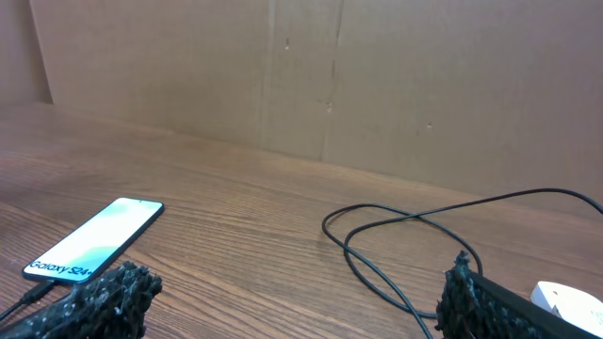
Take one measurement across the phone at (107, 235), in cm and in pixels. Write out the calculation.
Physical size ~ 15.6 cm
Edges: (50, 279), (155, 201)
Apparent size = sqrt((155 - 50)**2 + (279 - 201)**2) = 131 px
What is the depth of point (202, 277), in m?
0.338
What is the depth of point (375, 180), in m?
0.597
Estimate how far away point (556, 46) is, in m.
0.468
